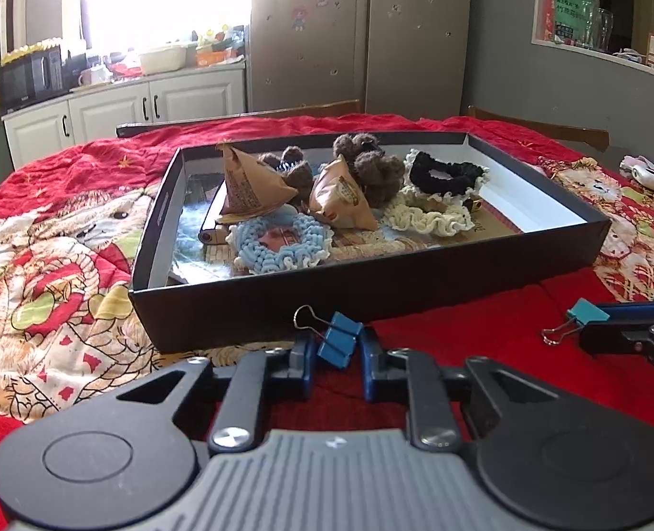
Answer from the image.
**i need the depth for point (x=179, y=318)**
15.3 centimetres

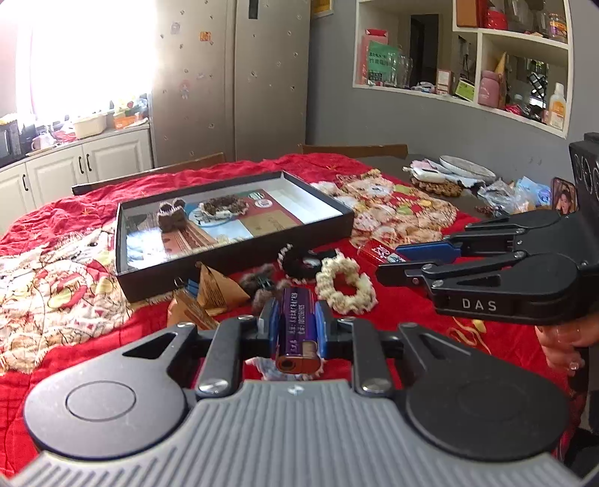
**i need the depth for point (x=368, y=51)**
113.0 centimetres

